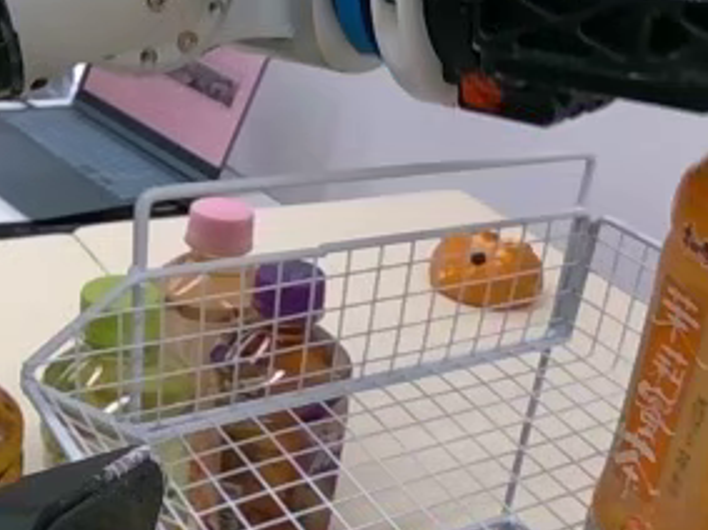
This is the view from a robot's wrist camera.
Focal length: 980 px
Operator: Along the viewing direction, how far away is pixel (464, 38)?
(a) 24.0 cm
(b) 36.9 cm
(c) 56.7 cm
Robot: (a)
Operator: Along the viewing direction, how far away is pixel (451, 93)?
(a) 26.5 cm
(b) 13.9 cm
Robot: (a)
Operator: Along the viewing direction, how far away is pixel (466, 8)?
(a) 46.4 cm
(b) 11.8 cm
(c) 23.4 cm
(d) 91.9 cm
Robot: (c)
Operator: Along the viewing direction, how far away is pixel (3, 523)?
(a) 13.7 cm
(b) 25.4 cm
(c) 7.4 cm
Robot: (c)
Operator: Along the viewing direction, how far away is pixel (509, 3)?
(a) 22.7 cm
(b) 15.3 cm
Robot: (a)
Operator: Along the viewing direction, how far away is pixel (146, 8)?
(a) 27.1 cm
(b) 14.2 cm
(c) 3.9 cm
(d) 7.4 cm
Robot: (a)
